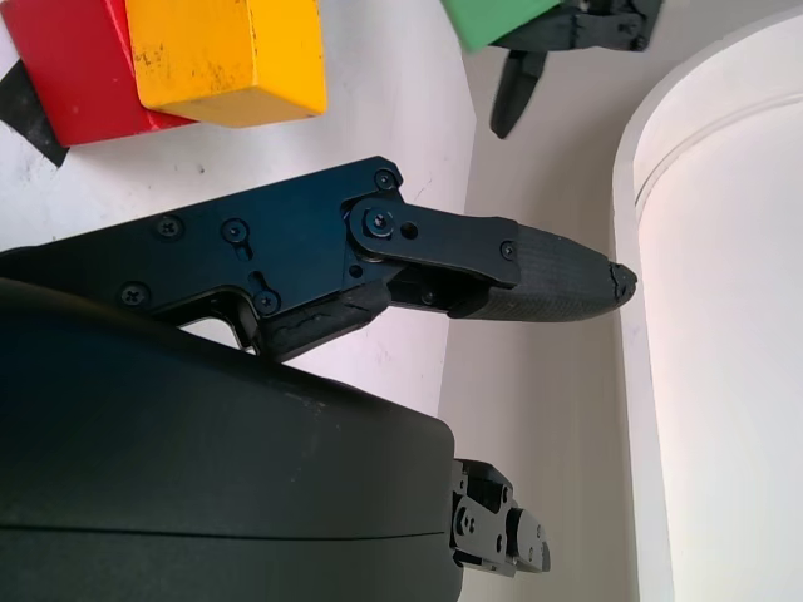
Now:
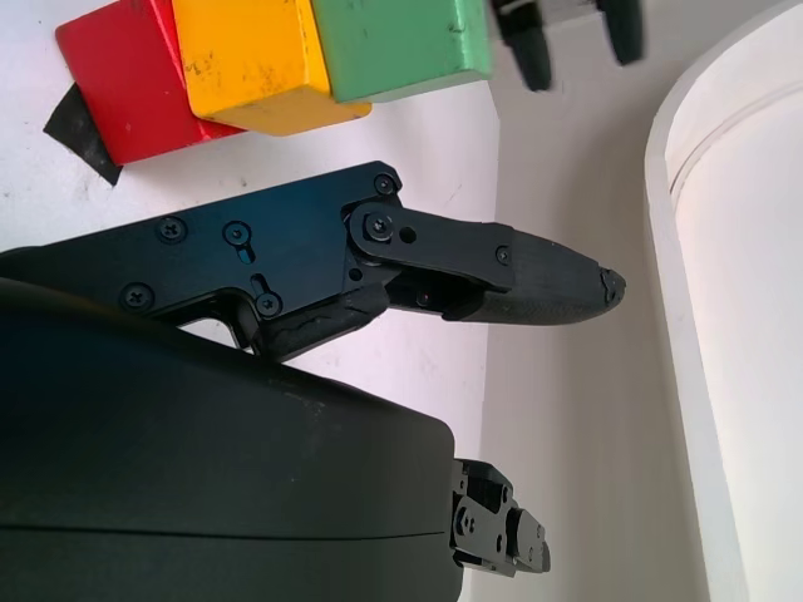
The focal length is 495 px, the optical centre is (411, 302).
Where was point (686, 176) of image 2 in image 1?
[653, 185]
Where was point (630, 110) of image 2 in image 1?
[605, 117]
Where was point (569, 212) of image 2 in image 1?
[538, 212]
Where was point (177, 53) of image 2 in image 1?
[127, 41]
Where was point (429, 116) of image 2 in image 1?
[403, 108]
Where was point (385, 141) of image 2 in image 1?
[354, 132]
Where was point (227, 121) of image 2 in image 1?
[177, 112]
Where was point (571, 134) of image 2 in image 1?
[546, 135]
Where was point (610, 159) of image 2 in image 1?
[582, 163]
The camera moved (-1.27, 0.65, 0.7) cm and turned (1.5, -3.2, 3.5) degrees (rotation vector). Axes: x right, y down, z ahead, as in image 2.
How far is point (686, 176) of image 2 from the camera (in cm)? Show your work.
Same point in image 1: (653, 185)
Lens distortion: small
With the camera's turn undone = (653, 185) rotated by (-1.5, 3.2, -3.5) degrees = (679, 180)
Disparity in x = 679 − 686 = -7 px, too small to triangulate
Depth by eye ≈ 93.7 cm
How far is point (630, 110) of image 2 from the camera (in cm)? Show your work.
Same point in image 1: (605, 117)
Lens distortion: small
With the camera's turn undone = (605, 117) rotated by (-1.5, 3.2, -3.5) degrees = (624, 115)
Disparity in x = 624 − 630 = -6 px, too small to triangulate
Depth by eye ≈ 109.8 cm
